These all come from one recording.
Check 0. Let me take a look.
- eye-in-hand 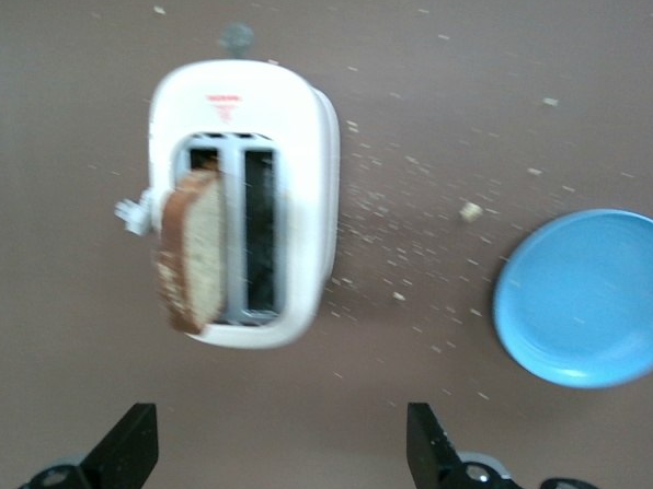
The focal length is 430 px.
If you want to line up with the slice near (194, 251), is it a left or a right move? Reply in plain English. To reach the slice near (194, 251), the hand has to go left.
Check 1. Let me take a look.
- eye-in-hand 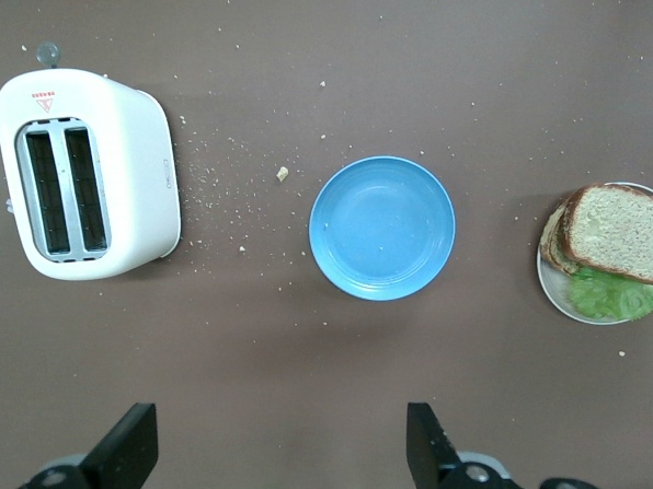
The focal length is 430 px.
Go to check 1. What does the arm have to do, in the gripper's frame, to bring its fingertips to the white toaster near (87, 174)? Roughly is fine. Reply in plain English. The gripper-frame move from the fingertips to the white toaster near (87, 174) is 232 mm left, 120 mm up and 303 mm forward.
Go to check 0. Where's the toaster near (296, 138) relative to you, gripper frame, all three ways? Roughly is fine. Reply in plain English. The gripper-frame move from the fingertips to the toaster near (296, 138) is 0 mm right, 130 mm up and 149 mm forward.
